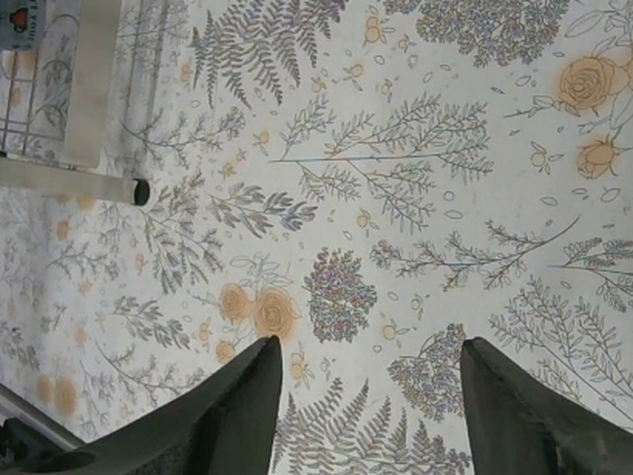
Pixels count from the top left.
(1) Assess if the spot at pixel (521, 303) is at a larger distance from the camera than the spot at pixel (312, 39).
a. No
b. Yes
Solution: a. No
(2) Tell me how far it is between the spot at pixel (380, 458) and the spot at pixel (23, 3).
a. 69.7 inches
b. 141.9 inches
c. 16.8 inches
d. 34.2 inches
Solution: c. 16.8 inches
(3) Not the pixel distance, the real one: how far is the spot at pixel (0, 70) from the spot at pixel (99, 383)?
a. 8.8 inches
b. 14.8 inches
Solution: b. 14.8 inches
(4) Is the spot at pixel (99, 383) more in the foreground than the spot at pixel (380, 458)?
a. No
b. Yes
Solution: a. No
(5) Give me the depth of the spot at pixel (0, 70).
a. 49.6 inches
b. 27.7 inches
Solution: b. 27.7 inches
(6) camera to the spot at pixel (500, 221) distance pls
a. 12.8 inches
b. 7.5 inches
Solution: a. 12.8 inches
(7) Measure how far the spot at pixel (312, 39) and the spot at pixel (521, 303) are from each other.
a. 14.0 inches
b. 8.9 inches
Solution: b. 8.9 inches
